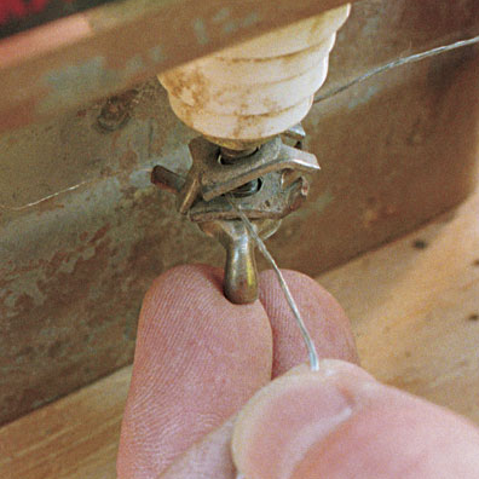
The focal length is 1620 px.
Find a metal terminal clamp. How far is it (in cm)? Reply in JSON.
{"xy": [241, 197], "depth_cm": 20.0}
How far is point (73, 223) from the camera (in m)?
0.226
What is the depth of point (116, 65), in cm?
15.0
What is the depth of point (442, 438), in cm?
15.6
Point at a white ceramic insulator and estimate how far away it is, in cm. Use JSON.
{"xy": [255, 81], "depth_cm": 16.9}
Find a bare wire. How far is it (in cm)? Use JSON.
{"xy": [431, 52], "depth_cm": 23.8}
